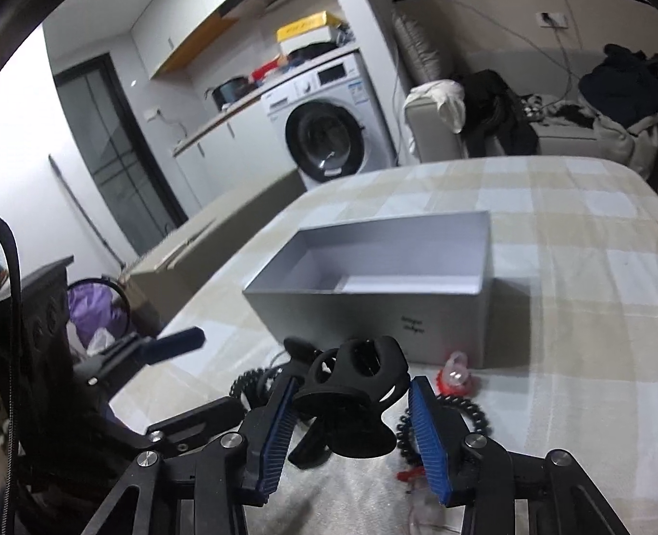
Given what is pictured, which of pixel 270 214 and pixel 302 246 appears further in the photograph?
pixel 270 214

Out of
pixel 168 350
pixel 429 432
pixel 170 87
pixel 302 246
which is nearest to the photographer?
pixel 429 432

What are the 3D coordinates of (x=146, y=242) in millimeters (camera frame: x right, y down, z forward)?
(-1476, -242, 2065)

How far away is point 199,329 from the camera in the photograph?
21.9 cm

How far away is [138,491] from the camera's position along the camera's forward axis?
0.157ft

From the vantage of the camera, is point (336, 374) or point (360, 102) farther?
point (360, 102)

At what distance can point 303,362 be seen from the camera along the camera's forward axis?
7.51 inches

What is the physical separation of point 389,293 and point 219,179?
7.391 feet

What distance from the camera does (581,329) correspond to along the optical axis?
14.6 cm

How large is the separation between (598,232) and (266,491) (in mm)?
343

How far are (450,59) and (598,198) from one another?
4.408ft

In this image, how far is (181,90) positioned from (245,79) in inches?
36.71

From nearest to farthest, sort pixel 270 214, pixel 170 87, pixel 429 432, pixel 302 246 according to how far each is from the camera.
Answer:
pixel 429 432
pixel 302 246
pixel 270 214
pixel 170 87

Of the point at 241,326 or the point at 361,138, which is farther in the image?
the point at 361,138

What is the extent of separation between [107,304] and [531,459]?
1460 millimetres

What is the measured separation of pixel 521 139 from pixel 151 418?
1.226 m

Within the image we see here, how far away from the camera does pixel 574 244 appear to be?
212mm

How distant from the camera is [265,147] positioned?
1.732m

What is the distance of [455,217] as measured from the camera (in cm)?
21.1

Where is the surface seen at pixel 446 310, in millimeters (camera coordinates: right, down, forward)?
(63, 22, 148)

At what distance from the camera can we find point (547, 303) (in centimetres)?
17.8

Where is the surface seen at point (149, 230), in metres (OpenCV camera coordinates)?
(-1.456, -0.341, 2.075)

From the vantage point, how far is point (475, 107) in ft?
3.119
